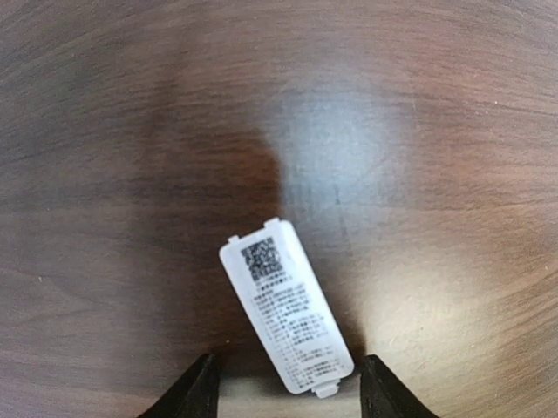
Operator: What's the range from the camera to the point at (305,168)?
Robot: Roughly 8.7 cm from the viewpoint.
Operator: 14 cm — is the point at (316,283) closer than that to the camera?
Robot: Yes.
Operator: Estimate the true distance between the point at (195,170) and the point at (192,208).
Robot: Roughly 1.2 cm in a straight line.
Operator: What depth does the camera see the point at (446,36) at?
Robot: Close to 8.1 cm.
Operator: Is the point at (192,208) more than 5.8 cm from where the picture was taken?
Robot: Yes.
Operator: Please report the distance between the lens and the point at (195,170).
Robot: Around 8.6 cm.
